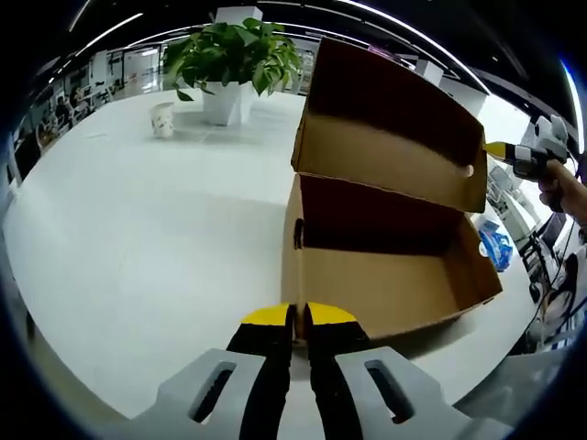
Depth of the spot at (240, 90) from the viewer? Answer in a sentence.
From the viewpoint of this photo, the spot at (240, 90) is 37.8 cm away.
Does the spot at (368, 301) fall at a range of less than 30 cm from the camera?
Yes.
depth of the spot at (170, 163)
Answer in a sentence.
In camera coordinates, the spot at (170, 163) has a depth of 30.6 cm.
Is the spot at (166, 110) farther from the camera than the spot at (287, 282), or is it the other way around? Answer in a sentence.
Comparing the spot at (166, 110) with the spot at (287, 282), the object at greater depth is the spot at (166, 110).
